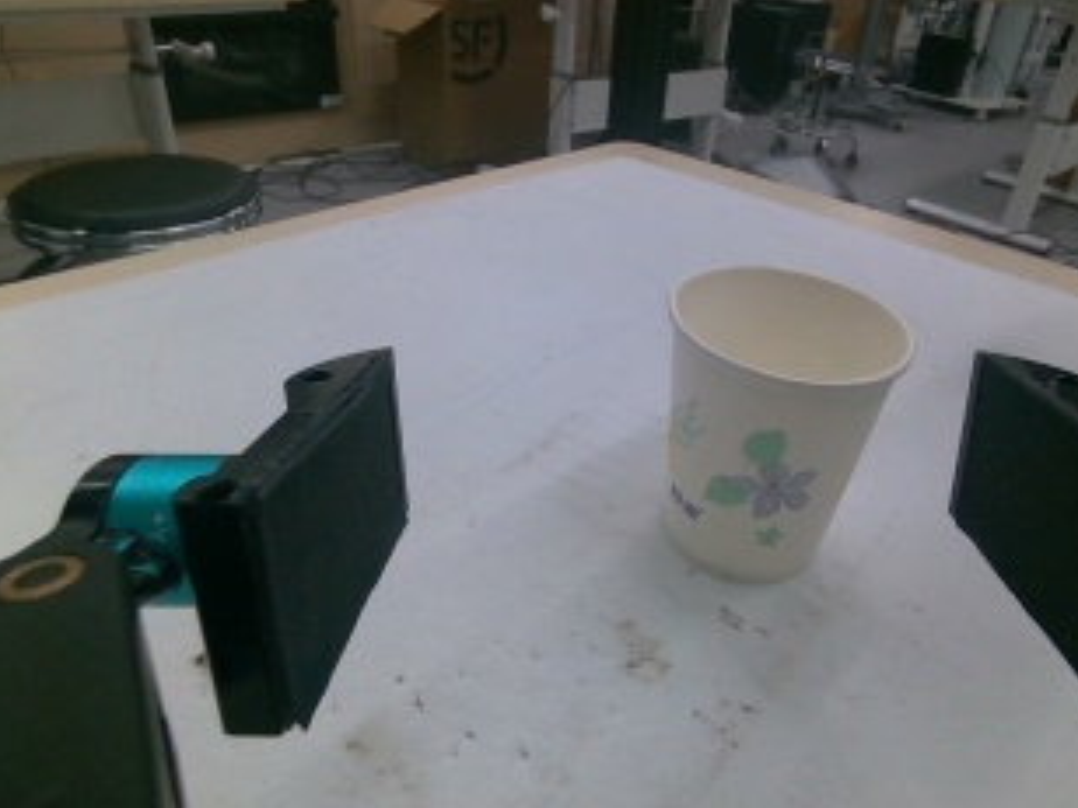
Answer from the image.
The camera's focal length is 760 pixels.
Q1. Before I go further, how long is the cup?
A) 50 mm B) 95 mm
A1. B

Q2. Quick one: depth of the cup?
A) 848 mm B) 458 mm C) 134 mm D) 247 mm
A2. D

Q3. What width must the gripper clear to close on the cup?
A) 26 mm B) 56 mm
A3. B

